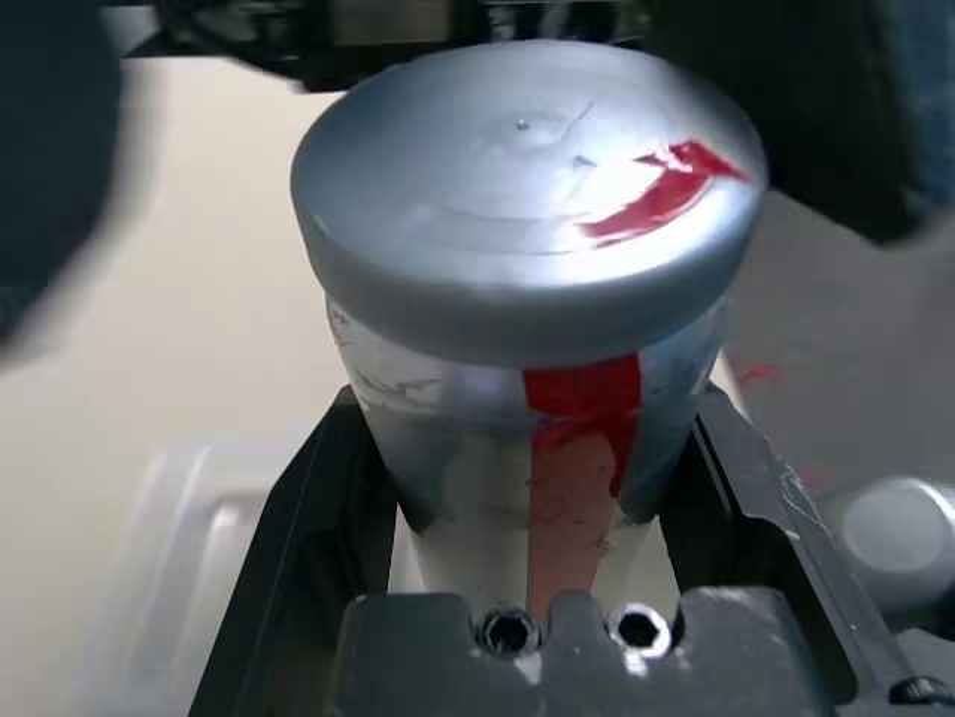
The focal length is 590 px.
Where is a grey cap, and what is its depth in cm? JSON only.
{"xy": [542, 202], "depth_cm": 6.1}
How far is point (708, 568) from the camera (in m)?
0.084
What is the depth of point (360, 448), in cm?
9.2
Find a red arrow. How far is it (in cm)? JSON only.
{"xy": [688, 163], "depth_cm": 6.4}
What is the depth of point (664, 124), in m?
0.068
